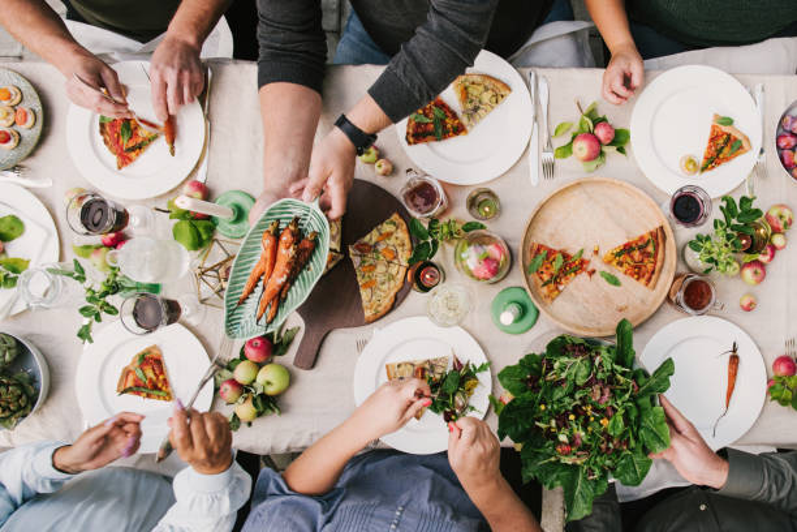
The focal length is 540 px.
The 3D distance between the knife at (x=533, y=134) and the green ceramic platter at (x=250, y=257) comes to 60 centimeters.
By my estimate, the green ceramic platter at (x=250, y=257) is 97 centimeters from the camera.
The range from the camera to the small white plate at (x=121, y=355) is 107 centimeters.
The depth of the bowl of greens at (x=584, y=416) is 88 centimeters.
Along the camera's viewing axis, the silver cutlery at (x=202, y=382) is 103 centimeters out.
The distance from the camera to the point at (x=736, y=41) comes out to 131 centimeters.
